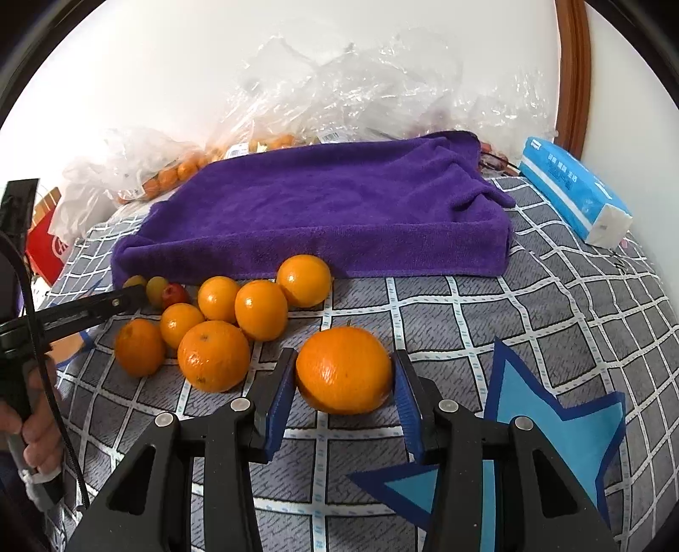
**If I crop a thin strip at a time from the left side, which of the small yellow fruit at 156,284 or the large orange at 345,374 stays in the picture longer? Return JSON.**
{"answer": "the large orange"}

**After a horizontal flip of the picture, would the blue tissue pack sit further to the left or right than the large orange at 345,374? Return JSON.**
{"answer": "left"}

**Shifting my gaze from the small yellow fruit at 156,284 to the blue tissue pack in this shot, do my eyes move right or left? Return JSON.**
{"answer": "right"}

